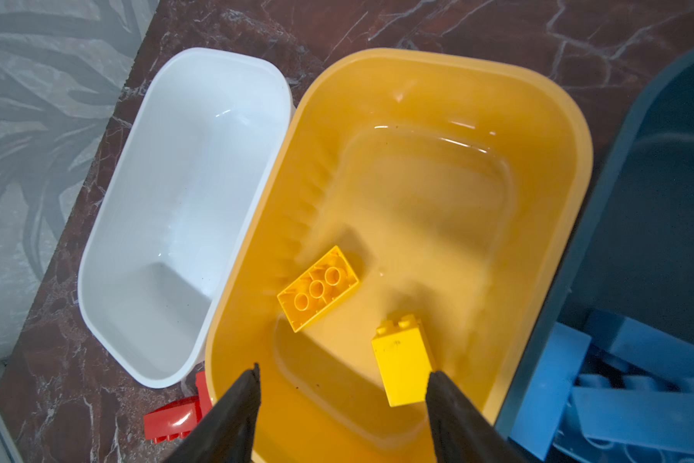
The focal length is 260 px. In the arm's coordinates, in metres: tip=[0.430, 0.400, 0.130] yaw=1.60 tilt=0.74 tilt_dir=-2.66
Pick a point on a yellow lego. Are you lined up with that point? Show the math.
Yellow lego: at (399, 341)
Where the gripper would land if it went straight down: (382, 340)
Error right in the picture ~ 0.011 m
Error up in the picture ~ 0.000 m
Picture right, in the arm's axes = (cos(yaw), sin(yaw)) = (cos(1.60), sin(1.60)) = (-0.029, 1.000)
Picture up, in the arm's axes = (-sin(yaw), cos(yaw)) = (-1.000, -0.029)
Move = error right * picture right + error up * picture up = 0.011 * (-0.029, 1.000) + 0.000 * (-1.000, -0.029) = (0.000, 0.011) m
Target = tip + move = (0.430, 0.400) + (0.000, 0.011) = (0.430, 0.411) m
Length of the move = sqrt(0.000**2 + 0.011**2) = 0.011 m
Lined up (within 0.02 m)? 0.011 < 0.02, so yes
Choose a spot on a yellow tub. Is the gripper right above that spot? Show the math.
Yellow tub: at (432, 171)
Where the gripper would land if it went straight down: (382, 340)
Error right in the picture ~ 0.036 m
Error up in the picture ~ 0.113 m
Picture right, in the arm's axes = (cos(yaw), sin(yaw)) = (cos(1.60), sin(1.60)) = (-0.029, 1.000)
Picture up, in the arm's axes = (-sin(yaw), cos(yaw)) = (-1.000, -0.029)
Move = error right * picture right + error up * picture up = 0.036 * (-0.029, 1.000) + 0.113 * (-1.000, -0.029) = (-0.114, 0.033) m
Target = tip + move = (0.430, 0.400) + (-0.114, 0.033) = (0.316, 0.433) m
Length of the move = sqrt((-0.114)**2 + 0.033**2) = 0.119 m
Lined up (within 0.02 m)? 0.119 >= 0.02, so no
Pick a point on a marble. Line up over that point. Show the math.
Marble: at (73, 406)
Where the gripper would land if it went straight down: (382, 340)
Error right in the picture ~ -0.393 m
Error up in the picture ~ -0.103 m
Picture right, in the arm's axes = (cos(yaw), sin(yaw)) = (cos(1.60), sin(1.60)) = (-0.029, 1.000)
Picture up, in the arm's axes = (-sin(yaw), cos(yaw)) = (-1.000, -0.029)
Move = error right * picture right + error up * picture up = -0.393 * (-0.029, 1.000) + (-0.103) * (-1.000, -0.029) = (0.114, -0.390) m
Target = tip + move = (0.430, 0.400) + (0.114, -0.390) = (0.544, 0.010) m
Length of the move = sqrt(0.114**2 + (-0.390)**2) = 0.406 m
Lined up before moving (within 0.02 m)? 0.406 >= 0.02, so no
